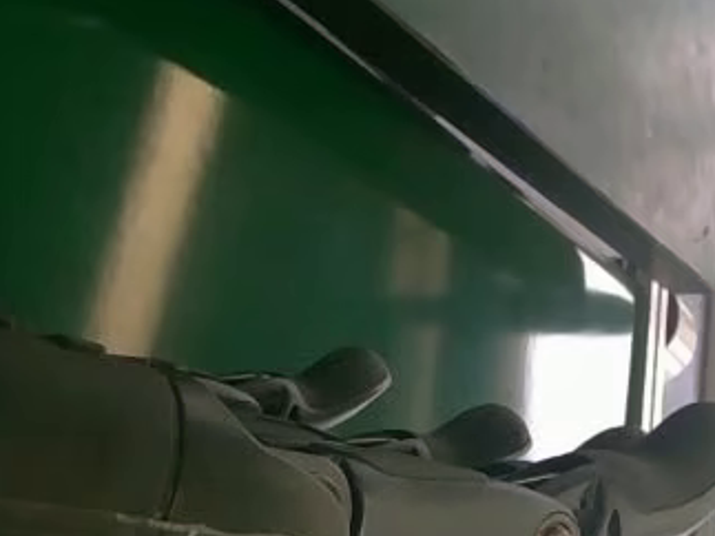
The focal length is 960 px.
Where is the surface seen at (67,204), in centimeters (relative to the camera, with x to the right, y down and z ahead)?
(-9.9, -2.3, 34.7)

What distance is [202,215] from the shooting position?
1.287ft

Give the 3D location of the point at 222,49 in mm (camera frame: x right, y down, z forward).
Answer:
(-54, -90, 394)

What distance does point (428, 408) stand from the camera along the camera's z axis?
0.515m

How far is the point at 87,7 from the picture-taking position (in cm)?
34.6

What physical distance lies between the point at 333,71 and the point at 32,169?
0.156 meters

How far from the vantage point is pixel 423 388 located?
0.509 meters

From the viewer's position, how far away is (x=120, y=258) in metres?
0.364

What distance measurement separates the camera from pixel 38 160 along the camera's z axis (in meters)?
0.338

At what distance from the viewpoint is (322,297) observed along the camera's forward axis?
447 mm

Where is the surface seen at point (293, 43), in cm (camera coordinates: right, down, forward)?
(-2.8, -10.0, 42.4)

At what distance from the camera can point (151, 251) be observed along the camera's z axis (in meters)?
0.375

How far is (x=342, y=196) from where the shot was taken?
0.454 metres
